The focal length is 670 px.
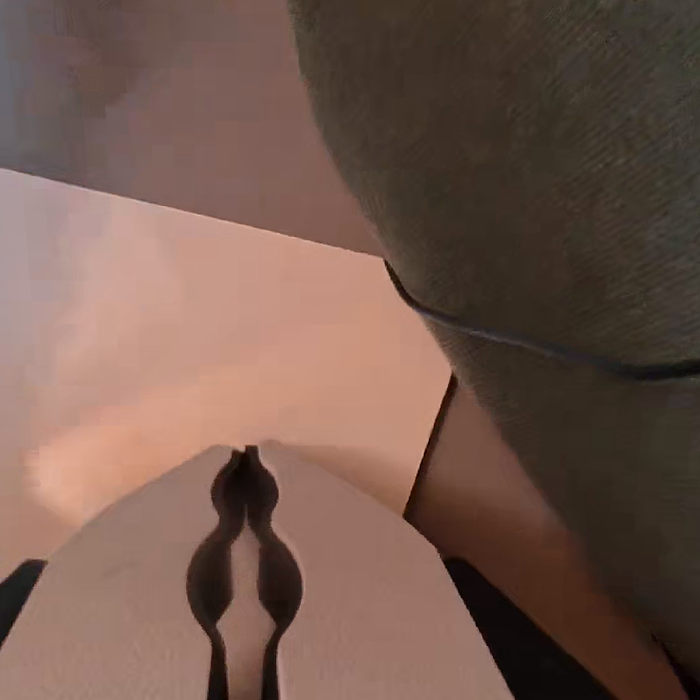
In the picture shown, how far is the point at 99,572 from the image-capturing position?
0.085 m

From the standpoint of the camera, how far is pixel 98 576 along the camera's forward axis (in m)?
0.084

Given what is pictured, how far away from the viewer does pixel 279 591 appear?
0.309 ft

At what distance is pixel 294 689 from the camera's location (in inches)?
2.73

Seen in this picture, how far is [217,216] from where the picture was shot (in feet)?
0.535

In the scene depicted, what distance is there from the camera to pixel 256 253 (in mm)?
159

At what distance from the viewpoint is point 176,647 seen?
0.073 metres

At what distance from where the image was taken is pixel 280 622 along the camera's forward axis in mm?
98

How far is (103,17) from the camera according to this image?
0.181 metres
